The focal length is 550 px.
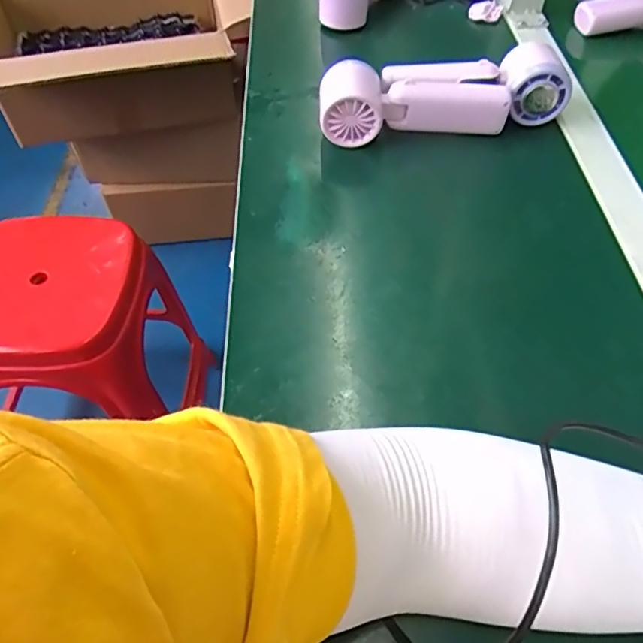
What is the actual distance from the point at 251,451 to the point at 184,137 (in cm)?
110.8

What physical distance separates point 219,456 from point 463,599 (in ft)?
0.438

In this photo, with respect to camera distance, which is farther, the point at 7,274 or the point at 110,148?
the point at 110,148

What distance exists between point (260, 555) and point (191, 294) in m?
1.400

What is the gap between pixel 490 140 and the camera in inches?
20.03

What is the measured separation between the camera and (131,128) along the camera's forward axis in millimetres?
1126

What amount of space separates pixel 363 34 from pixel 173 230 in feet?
2.984

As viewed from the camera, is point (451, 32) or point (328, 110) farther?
point (451, 32)

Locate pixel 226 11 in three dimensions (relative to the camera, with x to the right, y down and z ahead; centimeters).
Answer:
(-19.4, -63.2, 111.5)

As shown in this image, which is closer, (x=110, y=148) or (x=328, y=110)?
(x=328, y=110)

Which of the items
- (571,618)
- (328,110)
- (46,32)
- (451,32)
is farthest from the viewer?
(46,32)

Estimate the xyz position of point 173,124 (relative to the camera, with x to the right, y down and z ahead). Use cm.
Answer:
(-30.4, -40.6, 112.6)

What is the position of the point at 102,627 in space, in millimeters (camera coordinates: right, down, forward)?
(-55, 77, 138)

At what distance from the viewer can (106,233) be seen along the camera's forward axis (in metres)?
0.856

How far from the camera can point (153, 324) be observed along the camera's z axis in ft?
3.740

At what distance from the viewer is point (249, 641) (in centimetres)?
18.2

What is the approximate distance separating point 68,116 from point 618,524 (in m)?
1.111

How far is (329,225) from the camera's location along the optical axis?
432mm

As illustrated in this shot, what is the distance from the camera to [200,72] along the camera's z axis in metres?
0.958

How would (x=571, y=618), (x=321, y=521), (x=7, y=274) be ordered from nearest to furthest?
(x=321, y=521)
(x=571, y=618)
(x=7, y=274)

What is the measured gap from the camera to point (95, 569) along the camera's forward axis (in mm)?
142

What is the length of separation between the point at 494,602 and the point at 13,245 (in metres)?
0.834

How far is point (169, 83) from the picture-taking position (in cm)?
95.9
